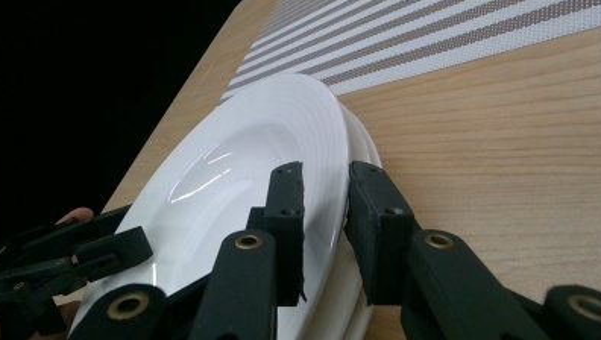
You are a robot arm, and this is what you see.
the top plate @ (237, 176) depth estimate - 0.221 metres
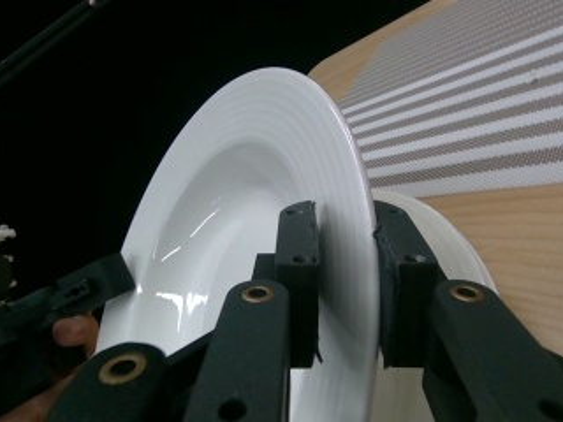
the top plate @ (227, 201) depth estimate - 0.206 metres
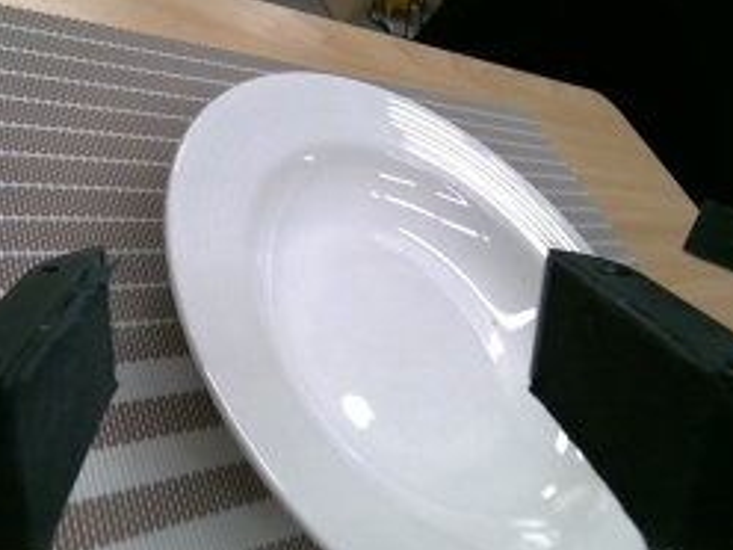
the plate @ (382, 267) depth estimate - 0.254 metres
